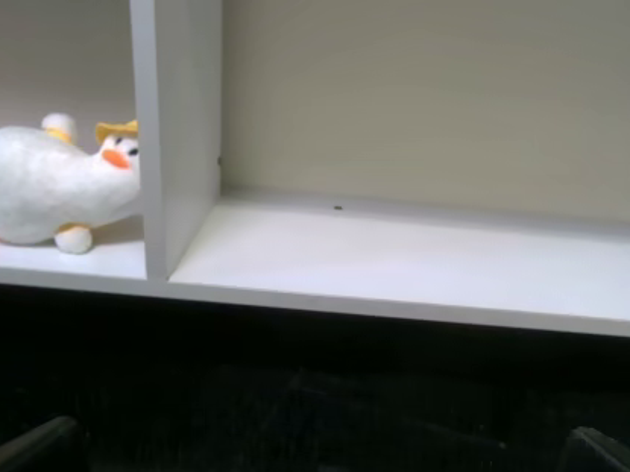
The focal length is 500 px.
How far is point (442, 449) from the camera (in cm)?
32.7
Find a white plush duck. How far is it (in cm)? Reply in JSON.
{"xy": [50, 191], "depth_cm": 30.2}
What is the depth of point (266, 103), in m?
0.45
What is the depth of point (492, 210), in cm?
48.7
